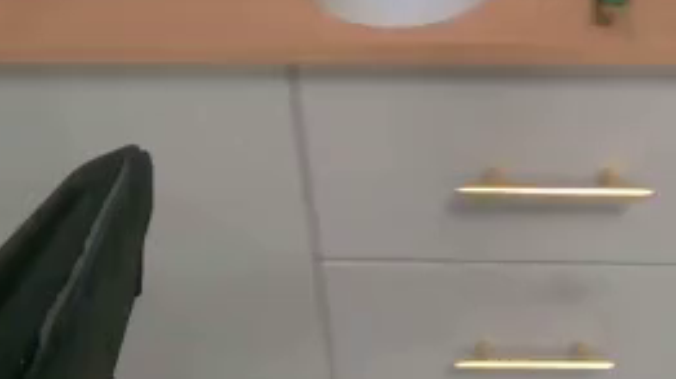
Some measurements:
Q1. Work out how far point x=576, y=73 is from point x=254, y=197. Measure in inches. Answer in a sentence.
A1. A string stretched from point x=576, y=73 to point x=254, y=197 would measure 10.6 in.

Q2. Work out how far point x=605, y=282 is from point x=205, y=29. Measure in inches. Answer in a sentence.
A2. A string stretched from point x=605, y=282 to point x=205, y=29 would measure 15.4 in.

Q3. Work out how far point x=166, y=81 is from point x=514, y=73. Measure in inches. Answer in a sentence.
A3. A string stretched from point x=166, y=81 to point x=514, y=73 would measure 9.7 in.

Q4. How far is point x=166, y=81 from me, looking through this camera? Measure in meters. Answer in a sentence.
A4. Along the camera's viewing axis, point x=166, y=81 is 0.610 m out.

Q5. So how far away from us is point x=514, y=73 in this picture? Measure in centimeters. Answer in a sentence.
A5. The estimated depth of point x=514, y=73 from the camera is 57.2 cm.

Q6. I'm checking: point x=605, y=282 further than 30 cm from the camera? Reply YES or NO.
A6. YES

